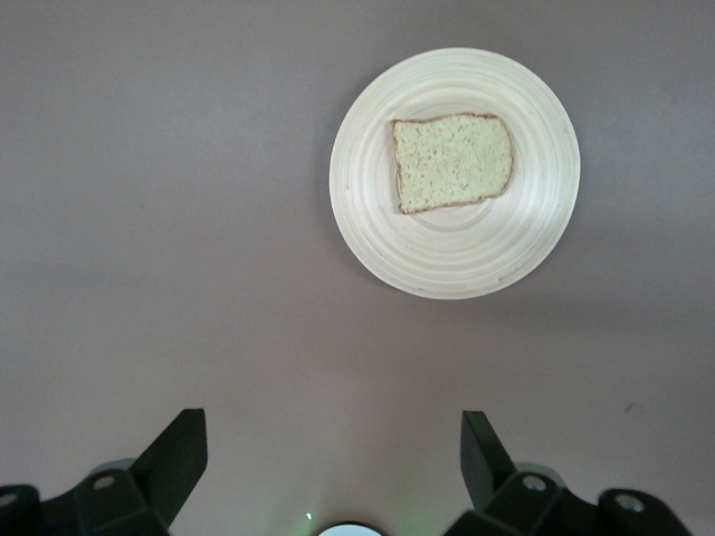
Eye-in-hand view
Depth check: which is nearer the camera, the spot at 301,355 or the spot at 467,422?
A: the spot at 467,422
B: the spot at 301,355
A: the spot at 467,422
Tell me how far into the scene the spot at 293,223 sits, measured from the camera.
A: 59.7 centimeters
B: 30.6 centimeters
A: 59.7 centimeters
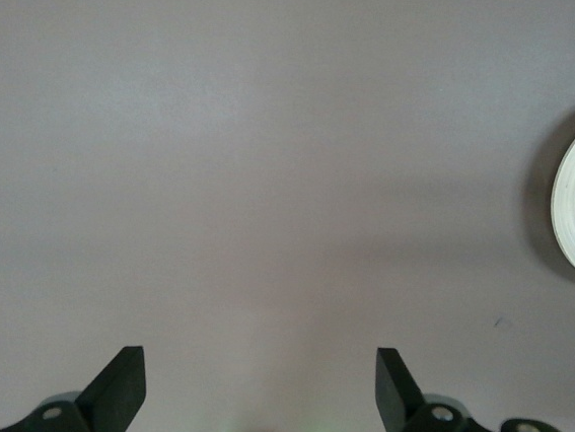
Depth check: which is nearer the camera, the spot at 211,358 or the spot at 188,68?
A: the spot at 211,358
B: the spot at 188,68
B: the spot at 188,68
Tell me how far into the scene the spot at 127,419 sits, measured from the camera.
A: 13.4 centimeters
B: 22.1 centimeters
A: 13.4 centimeters
